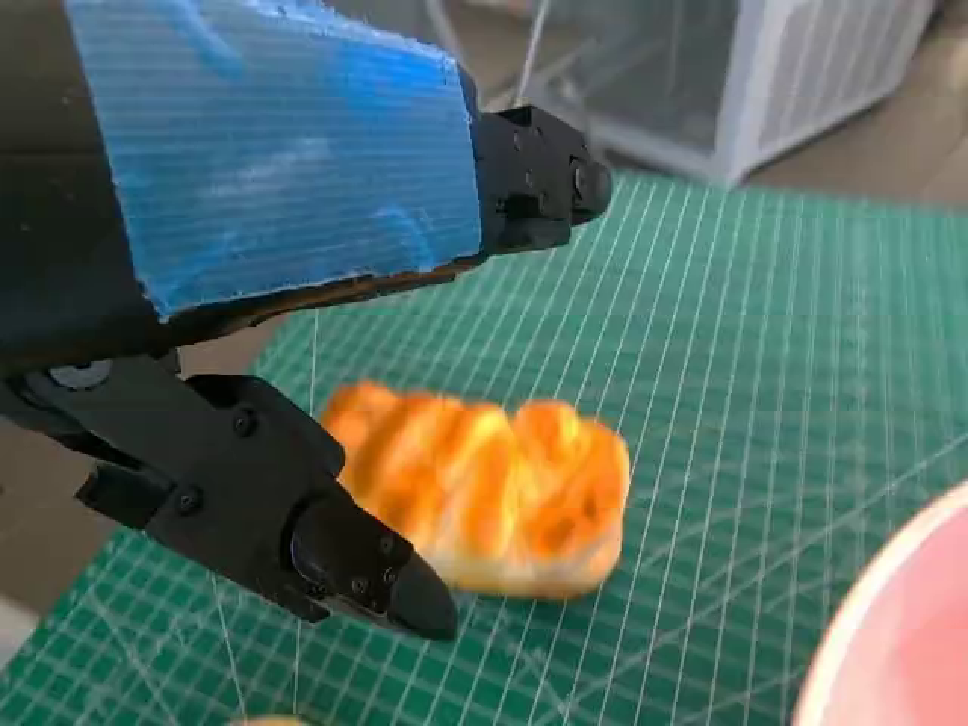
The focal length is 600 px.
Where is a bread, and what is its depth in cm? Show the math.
Location: (508, 502)
Opposite edges: (460, 587), (479, 403)
Size in the image = sqrt((479 - 460)**2 + (587 - 403)**2) = 185 px
Real size ~ 5.9 cm
Distance = focal length * real size / size in the image = 600 * 5.9 / 185 = 19.1 cm
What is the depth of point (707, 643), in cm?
18.4
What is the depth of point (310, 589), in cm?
9.3
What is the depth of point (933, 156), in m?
1.392
